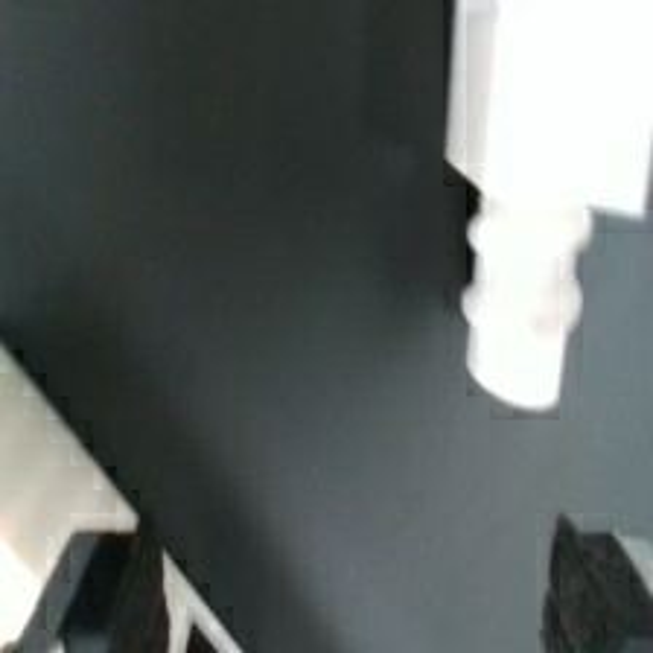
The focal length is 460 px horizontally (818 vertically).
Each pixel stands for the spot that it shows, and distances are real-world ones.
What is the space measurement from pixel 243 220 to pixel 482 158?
0.059 meters

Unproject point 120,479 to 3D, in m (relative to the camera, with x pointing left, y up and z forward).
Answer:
(0.060, -0.025, 0.131)

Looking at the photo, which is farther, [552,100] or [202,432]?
[202,432]

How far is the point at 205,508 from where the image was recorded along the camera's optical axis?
133 mm

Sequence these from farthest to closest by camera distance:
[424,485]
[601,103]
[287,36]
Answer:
[424,485] > [287,36] > [601,103]

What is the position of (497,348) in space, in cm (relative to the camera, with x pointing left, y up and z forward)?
(-3.7, -0.3, 10.3)

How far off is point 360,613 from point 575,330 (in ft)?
0.253

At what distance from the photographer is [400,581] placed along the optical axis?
0.139 meters

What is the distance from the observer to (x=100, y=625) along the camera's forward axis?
0.225 ft

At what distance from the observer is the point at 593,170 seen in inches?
3.43

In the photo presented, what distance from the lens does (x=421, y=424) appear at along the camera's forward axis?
0.130 metres

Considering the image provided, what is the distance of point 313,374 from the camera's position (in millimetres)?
127

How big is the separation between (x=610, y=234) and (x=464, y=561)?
0.065 meters

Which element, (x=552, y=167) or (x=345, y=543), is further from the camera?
(x=345, y=543)

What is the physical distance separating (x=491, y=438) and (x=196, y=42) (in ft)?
0.323

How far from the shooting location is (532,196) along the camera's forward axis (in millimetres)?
90

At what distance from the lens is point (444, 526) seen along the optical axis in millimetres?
136

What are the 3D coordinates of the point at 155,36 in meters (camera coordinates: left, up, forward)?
(0.042, 0.039, 0.111)

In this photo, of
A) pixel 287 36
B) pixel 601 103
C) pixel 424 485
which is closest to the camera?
pixel 601 103

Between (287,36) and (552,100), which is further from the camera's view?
(287,36)

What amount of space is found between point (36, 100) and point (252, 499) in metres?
0.080

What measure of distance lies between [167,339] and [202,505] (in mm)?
29

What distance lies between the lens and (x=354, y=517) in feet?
0.442
